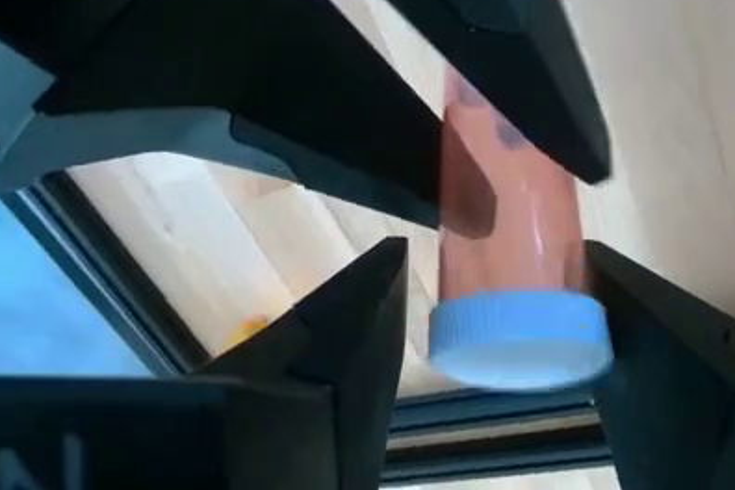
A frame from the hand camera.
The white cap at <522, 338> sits 2.9 centimetres from the gripper's fingertips.
